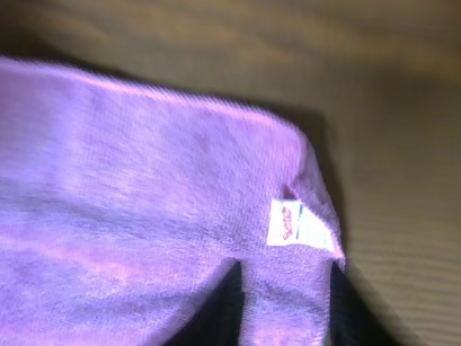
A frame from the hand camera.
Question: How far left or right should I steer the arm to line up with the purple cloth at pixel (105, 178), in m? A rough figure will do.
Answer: left: 0.09

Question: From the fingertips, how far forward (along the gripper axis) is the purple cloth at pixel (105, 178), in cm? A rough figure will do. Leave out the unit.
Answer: 9

